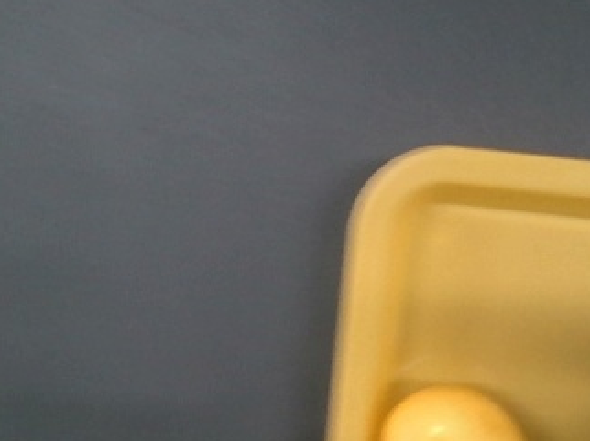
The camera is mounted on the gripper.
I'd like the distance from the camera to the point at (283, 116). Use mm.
~319 mm

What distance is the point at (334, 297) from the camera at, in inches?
~12.7 in

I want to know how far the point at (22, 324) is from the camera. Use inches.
~13.5 in

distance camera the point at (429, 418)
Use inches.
~11.2 in

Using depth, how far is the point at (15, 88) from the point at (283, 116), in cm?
~12.1 cm

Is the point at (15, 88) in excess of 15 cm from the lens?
Yes

